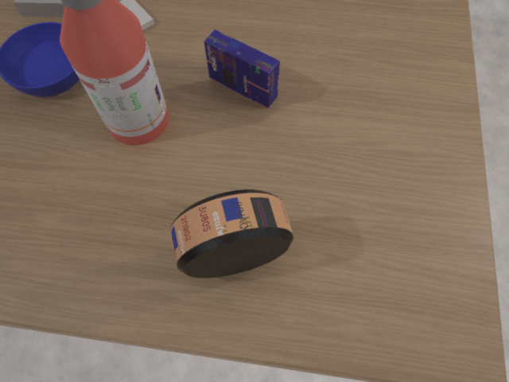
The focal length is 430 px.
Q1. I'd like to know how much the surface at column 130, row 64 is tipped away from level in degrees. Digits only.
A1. 90

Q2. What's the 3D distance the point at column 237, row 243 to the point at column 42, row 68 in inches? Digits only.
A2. 12

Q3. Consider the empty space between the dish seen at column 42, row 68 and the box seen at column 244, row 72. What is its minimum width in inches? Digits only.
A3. 5

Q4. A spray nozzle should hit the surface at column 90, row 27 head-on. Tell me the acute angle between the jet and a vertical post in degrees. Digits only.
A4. 62

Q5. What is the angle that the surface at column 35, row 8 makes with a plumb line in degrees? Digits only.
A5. 0

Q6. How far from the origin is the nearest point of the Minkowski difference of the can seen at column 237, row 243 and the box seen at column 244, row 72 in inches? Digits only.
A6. 5

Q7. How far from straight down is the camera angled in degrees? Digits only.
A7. 26

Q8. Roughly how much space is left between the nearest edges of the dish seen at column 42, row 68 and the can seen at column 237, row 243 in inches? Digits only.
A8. 8

